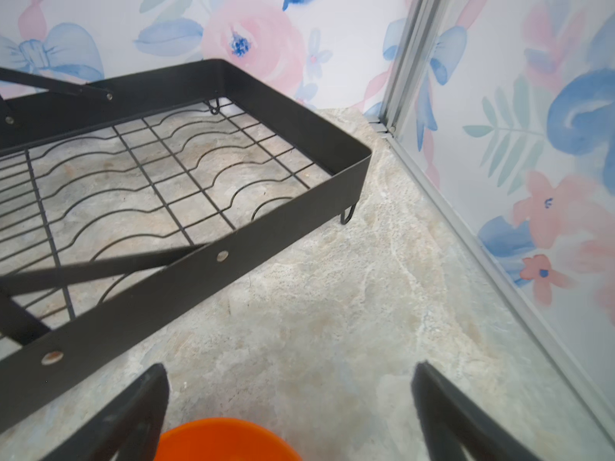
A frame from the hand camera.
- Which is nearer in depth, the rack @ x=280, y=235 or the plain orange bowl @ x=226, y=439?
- The plain orange bowl
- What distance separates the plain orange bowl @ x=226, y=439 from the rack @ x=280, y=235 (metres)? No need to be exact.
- 0.12m
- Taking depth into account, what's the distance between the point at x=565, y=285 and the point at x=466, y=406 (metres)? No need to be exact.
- 0.29m
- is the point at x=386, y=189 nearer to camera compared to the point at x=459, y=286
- No
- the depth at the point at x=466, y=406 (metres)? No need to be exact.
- 0.07m
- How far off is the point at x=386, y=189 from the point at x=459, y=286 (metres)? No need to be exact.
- 0.13m
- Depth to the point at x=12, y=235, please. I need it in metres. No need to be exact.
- 0.22m
